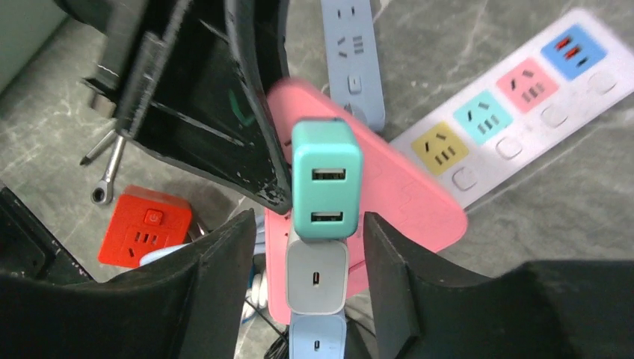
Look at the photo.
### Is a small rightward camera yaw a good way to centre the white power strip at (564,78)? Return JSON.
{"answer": "yes"}

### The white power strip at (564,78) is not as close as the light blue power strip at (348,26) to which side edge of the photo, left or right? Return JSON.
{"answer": "left"}

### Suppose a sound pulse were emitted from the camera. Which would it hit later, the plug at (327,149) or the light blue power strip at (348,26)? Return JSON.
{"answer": "the light blue power strip"}

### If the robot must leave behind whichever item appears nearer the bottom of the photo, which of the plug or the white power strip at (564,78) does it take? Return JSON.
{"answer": "the white power strip"}

